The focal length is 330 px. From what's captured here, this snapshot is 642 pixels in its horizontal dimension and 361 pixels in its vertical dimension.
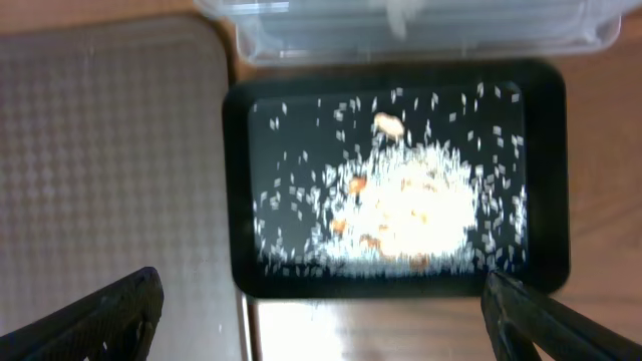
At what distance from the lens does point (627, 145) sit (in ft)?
0.919

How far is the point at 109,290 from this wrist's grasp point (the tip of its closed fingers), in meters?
0.053

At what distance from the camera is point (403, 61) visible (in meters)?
0.291

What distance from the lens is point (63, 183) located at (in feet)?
1.077

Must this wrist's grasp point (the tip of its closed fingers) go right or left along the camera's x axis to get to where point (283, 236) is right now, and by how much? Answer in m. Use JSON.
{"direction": "left", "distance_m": 0.033}

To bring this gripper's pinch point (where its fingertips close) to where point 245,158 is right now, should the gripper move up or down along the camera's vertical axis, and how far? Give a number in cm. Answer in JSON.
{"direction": "up", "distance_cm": 5.3}

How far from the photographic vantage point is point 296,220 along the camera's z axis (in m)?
0.308

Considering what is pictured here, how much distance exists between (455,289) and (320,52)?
24.1cm

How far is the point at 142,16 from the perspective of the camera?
0.318 m

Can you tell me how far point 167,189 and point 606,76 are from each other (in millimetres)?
413

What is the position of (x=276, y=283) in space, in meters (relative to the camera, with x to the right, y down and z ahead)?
(-0.039, 0.097, 0.303)

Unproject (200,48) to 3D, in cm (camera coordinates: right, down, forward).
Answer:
(-11.3, -12.5, 31.1)

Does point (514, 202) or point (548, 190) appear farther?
point (514, 202)

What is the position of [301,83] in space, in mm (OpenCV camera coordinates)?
(-15, -88, 300)

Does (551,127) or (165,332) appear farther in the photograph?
(165,332)

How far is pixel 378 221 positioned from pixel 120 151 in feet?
0.858

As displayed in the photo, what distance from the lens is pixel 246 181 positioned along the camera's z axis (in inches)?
12.02

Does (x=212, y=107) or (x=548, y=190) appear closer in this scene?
(x=548, y=190)

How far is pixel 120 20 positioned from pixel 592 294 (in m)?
0.513

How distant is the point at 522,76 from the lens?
27.4cm

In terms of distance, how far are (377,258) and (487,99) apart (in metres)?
0.173

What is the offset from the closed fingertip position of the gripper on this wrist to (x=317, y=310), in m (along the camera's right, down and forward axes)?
(0.000, 0.092, 0.218)

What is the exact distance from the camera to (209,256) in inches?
12.45

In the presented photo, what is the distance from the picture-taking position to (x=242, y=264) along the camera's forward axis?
0.957 feet

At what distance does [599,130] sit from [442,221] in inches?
6.15
